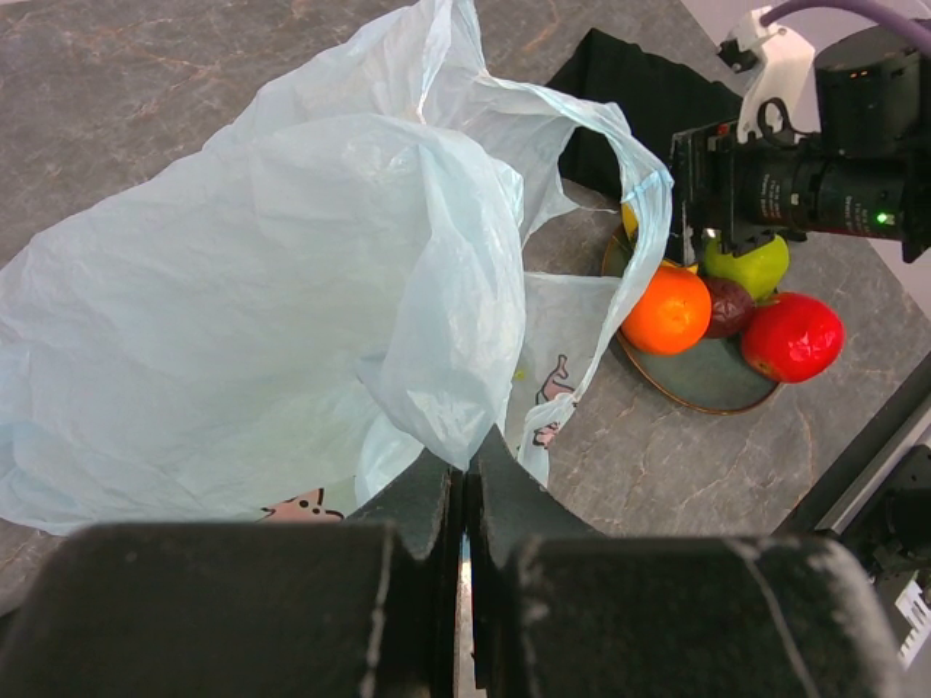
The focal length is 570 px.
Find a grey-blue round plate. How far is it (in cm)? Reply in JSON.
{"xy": [709, 377], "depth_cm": 52.4}
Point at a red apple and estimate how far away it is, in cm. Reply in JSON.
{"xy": [793, 338], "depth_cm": 48.1}
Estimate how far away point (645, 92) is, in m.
0.597
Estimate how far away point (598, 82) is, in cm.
58.8
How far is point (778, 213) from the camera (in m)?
0.374
